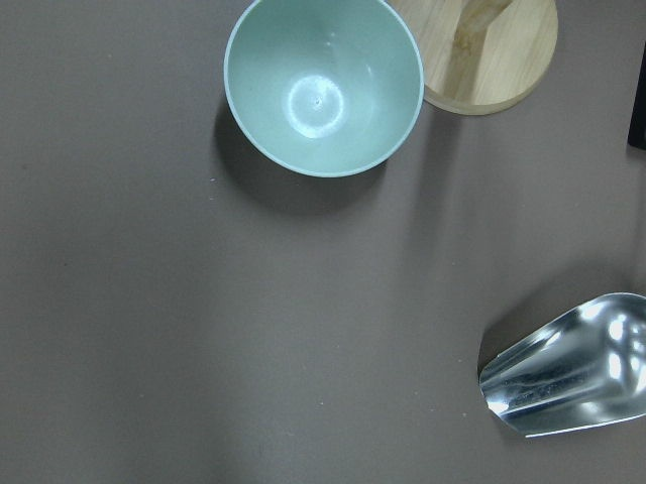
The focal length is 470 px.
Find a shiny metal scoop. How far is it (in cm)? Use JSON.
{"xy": [572, 375], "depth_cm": 37.1}
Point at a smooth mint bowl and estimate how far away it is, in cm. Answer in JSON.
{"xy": [324, 75], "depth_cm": 36.2}
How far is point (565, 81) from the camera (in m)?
0.40
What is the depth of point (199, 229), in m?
0.35
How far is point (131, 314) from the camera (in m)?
0.34
